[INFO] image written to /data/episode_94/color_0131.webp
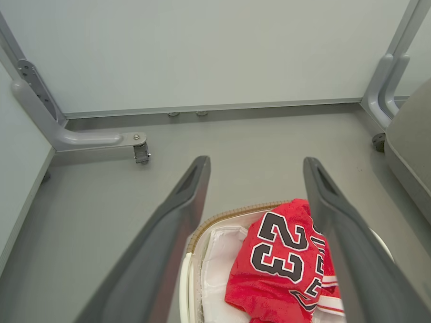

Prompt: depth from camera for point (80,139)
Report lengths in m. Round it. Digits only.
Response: 0.61

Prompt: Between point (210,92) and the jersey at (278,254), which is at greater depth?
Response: point (210,92)

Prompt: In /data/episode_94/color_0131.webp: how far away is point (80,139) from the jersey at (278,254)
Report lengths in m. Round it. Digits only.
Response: 0.53

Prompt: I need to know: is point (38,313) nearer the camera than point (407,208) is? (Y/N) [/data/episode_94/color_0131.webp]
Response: Y.

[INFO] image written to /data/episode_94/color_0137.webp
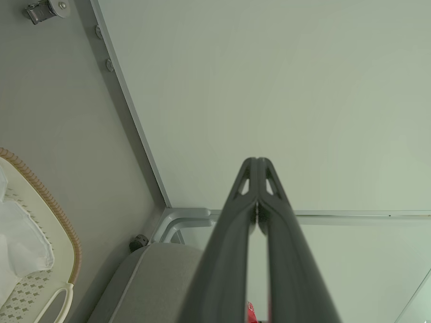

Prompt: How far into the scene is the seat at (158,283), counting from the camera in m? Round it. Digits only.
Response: 0.66

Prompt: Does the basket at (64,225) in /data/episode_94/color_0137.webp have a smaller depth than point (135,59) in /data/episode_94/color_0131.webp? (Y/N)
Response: Y.

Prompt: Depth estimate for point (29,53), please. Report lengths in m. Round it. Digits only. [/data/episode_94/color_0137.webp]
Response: 0.53

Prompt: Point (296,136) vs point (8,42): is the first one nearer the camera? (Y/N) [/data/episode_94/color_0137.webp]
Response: N.

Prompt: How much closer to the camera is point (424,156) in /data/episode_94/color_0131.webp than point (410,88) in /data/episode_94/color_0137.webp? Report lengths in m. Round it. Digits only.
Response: 0.07

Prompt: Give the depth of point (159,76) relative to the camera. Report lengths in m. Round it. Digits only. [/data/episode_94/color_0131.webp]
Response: 0.63

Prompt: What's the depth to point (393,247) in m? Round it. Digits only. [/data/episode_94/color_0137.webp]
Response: 0.83

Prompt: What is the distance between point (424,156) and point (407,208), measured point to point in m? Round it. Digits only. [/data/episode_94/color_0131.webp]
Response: 0.17

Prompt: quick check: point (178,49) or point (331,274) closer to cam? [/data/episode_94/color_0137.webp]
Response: point (178,49)

